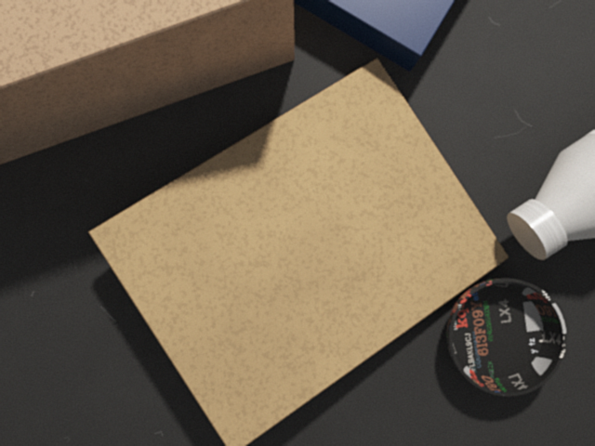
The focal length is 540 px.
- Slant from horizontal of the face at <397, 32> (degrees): 0
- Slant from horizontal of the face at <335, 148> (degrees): 9
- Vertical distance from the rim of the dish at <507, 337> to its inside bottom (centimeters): 1.5
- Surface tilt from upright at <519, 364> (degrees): 90
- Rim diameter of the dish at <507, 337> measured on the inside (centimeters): 6.0
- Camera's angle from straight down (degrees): 1
